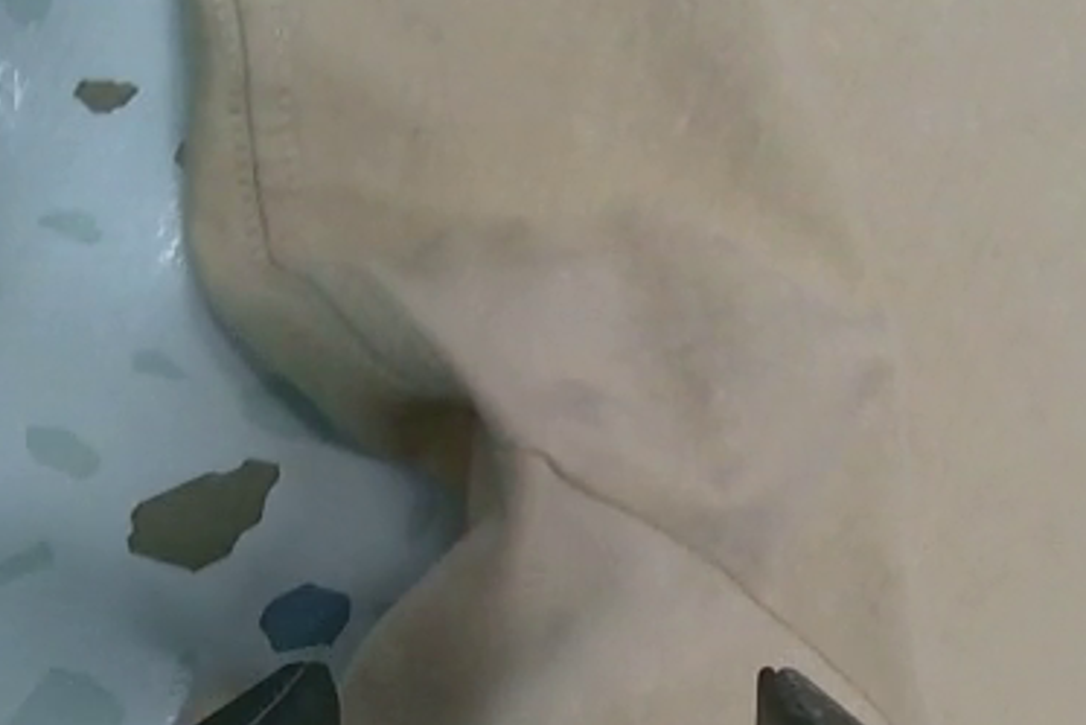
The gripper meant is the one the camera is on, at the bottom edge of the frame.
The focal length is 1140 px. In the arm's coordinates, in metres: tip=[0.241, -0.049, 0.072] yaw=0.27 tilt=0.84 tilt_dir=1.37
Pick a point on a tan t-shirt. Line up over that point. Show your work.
Tan t-shirt: pixel (944, 231)
Where the gripper would land: (414, 613)
Offset right in the image ~ 0.131 m
Offset up in the image ~ 0.073 m
Image right, in the arm's axes = (cos(yaw), sin(yaw)) = (cos(0.27), sin(0.27)) = (0.964, 0.267)
Image up, in the arm's axes = (-sin(yaw), cos(yaw)) = (-0.267, 0.964)
Move = offset right * image right + offset up * image up = 0.131 * (0.964, 0.267) + 0.073 * (-0.267, 0.964) = (0.107, 0.105) m
New position = tip + move = (0.241, -0.049) + (0.107, 0.105) = (0.348, 0.056) m
Distance to move = sqrt(0.107**2 + 0.105**2) = 0.150 m
Lined up before moving (within 0.02 m)? 0.150 >= 0.02, so no
